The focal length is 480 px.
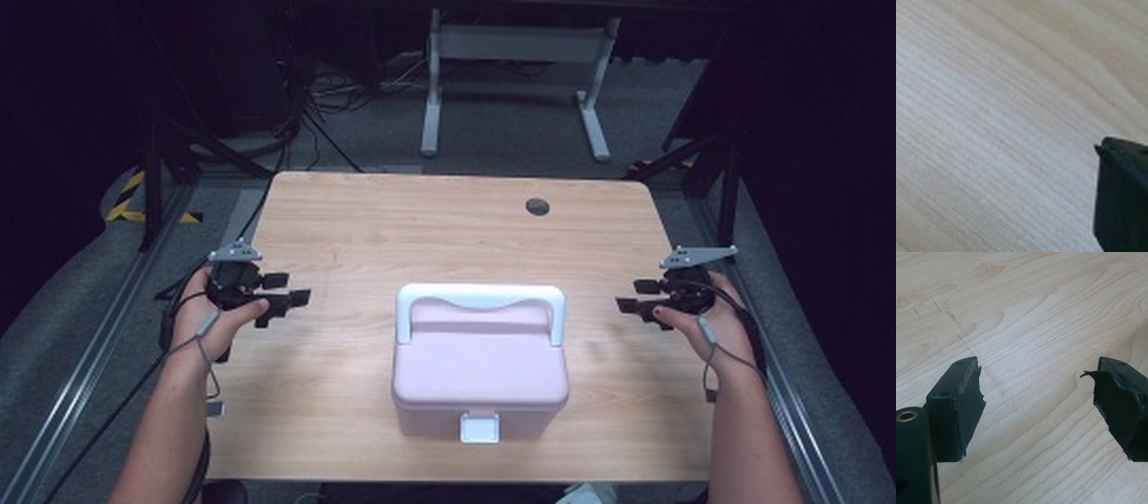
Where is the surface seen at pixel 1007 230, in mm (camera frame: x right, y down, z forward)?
(-5, 37, 169)

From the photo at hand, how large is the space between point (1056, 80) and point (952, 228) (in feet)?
0.247

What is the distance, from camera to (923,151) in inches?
7.10

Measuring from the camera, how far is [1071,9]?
22.2 centimetres

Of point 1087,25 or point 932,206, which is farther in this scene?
point 1087,25

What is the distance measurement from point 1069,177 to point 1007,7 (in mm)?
85

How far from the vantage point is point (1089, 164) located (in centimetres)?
18.5

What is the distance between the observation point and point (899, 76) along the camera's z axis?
196mm

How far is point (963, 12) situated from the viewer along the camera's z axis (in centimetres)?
21.6

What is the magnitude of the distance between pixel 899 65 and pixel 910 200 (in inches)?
2.39

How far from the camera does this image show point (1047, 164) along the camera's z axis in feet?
0.602

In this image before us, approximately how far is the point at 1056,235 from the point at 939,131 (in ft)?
0.193

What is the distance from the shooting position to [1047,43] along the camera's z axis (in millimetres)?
212

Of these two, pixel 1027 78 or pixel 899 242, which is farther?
pixel 1027 78

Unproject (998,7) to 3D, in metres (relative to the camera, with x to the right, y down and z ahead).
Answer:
(-0.011, -0.053, 0.219)

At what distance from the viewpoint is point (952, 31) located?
0.688 ft

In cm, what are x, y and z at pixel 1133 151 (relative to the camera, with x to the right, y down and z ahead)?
(2.1, 0.5, 9.8)

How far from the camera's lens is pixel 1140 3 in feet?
0.746

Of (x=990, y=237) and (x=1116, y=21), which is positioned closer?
(x=990, y=237)

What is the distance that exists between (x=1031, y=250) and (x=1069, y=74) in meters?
0.076
